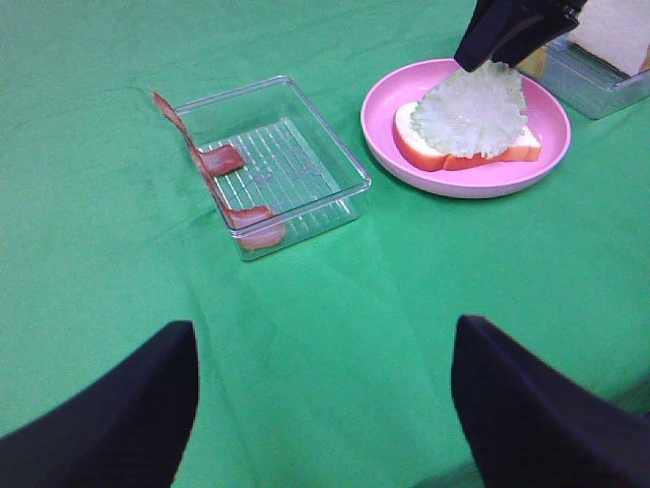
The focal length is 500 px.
Q: Between the bacon tray at [340, 164] and the spot at pixel [374, 70], which is nearer the lens?
A: I'd say the bacon tray at [340, 164].
Q: Which is at less depth: the spot at pixel [216, 275] or the spot at pixel [313, 395]?
A: Going with the spot at pixel [313, 395].
Q: the depth at the plate at [386, 153]? Roughly is fine.
A: 52 cm.
Q: What's the z-distance of the spot at pixel [145, 337] from the camera? Roughly is fine.
A: Close to 40 cm.
Q: Out of the spot at pixel [30, 196] and the spot at pixel [564, 415], which is closer in?
A: The spot at pixel [564, 415] is nearer.
Q: Has the spot at pixel [335, 80] got more than 30 cm of space between it and the camera?
A: yep
